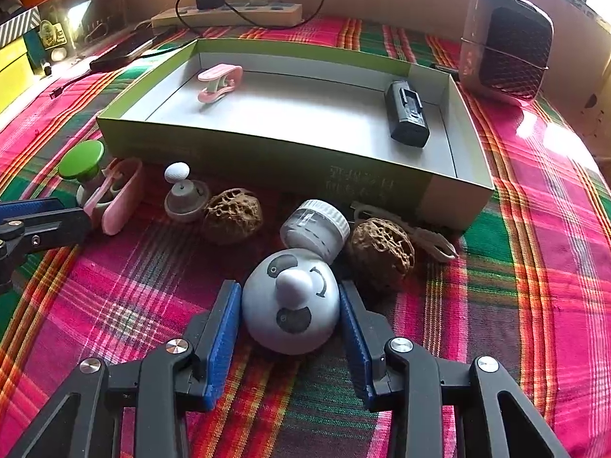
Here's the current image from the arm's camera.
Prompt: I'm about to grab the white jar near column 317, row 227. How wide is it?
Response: around 2.5 cm

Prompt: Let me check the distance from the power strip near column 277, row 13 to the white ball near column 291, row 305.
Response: around 42.1 cm

